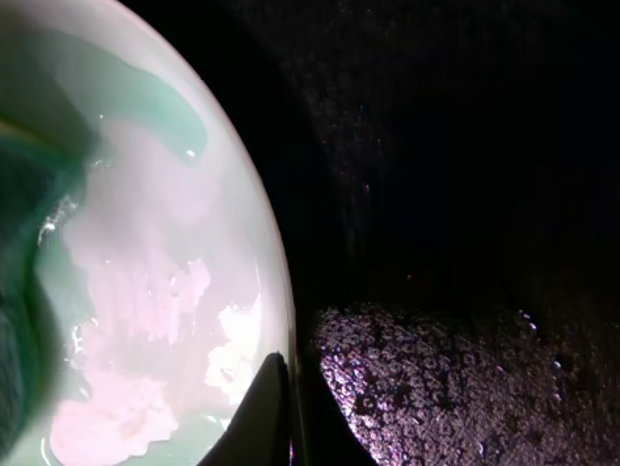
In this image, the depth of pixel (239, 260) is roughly 4.0 inches.
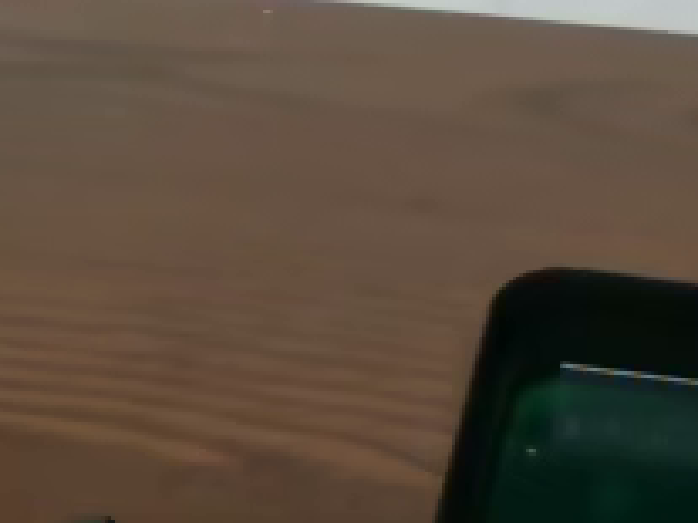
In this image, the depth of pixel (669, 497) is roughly 12.1 inches.
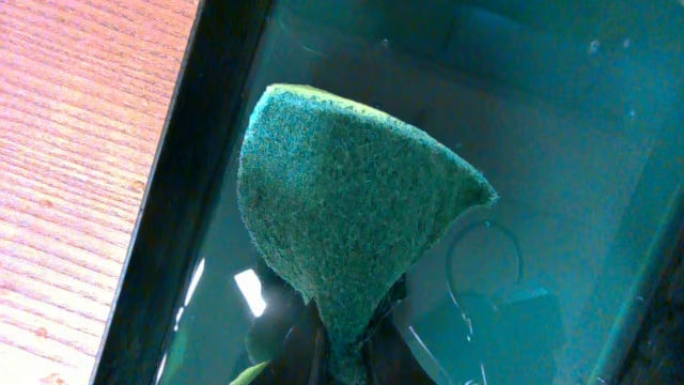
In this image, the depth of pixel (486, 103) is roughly 5.1 inches.
